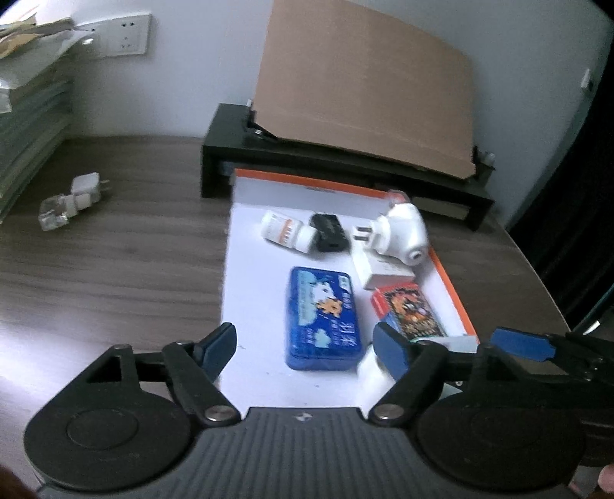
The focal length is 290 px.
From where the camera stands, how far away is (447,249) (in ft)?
1.35

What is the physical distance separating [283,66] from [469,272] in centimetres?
40.1

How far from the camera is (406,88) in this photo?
1.225 feet

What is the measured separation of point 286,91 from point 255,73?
0.485 ft

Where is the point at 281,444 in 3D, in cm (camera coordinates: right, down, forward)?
(-0.5, 3.8, 5.0)

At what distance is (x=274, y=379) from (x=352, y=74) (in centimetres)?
40.1

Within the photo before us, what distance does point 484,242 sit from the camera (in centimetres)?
46.5

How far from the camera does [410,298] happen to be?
28.3 cm

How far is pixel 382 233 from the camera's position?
282 mm

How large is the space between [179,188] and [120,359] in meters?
0.33

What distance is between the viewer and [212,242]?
0.993 feet

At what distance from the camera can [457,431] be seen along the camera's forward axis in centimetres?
4.8

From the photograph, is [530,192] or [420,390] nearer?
[420,390]

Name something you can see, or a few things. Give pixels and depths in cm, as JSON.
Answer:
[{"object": "white tray", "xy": [246, 269], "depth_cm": 28.6}, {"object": "blue tin", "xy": [322, 319], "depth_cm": 22.6}]

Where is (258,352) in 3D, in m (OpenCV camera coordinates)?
(-0.040, 0.075, 0.227)

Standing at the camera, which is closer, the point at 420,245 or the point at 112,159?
the point at 420,245

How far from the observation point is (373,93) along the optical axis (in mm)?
363

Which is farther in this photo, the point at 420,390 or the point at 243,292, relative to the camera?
the point at 243,292
